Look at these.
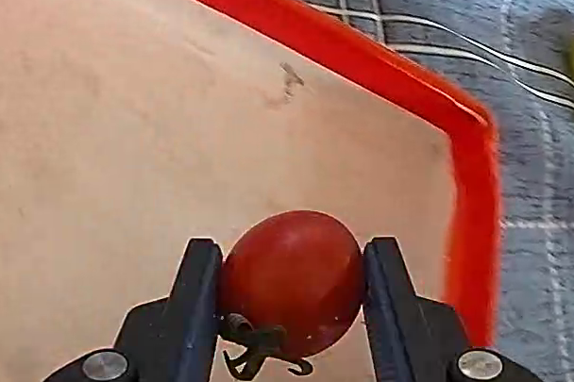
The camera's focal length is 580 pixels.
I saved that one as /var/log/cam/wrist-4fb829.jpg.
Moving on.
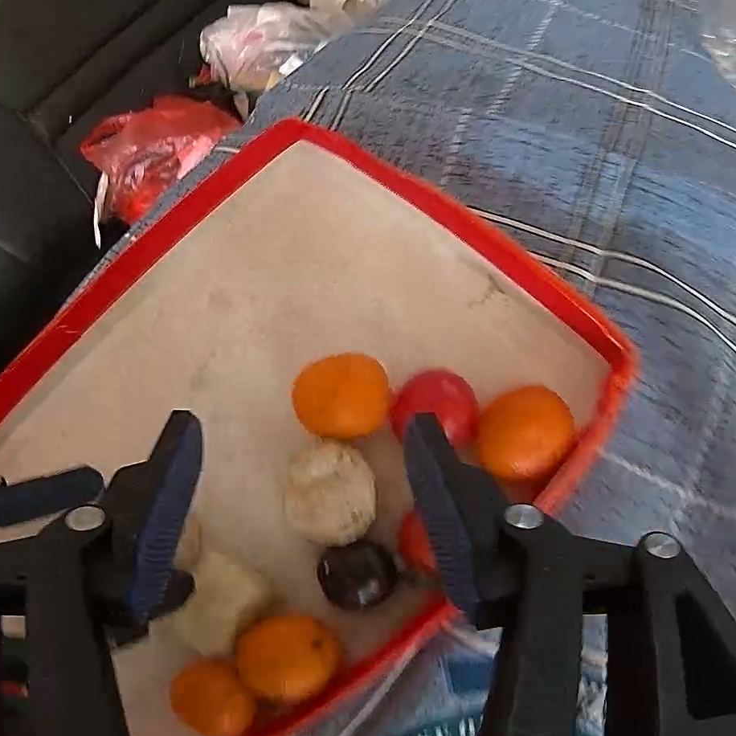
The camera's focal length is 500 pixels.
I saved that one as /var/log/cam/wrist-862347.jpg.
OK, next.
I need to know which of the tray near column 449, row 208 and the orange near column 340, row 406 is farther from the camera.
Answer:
the tray
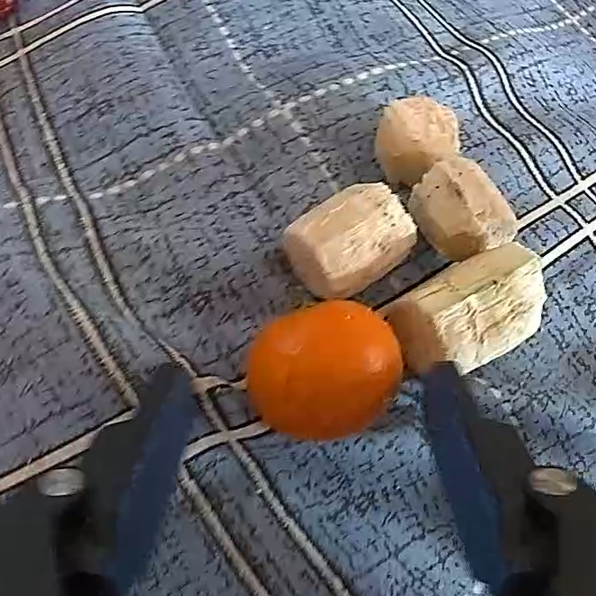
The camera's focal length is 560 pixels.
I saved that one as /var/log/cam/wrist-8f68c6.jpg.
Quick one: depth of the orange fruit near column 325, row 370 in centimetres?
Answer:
approximately 11.1 centimeters
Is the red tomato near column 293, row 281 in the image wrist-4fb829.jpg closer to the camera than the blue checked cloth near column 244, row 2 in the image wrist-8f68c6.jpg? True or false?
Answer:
true
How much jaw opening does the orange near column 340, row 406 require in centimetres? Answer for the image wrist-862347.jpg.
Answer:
approximately 3.6 centimeters
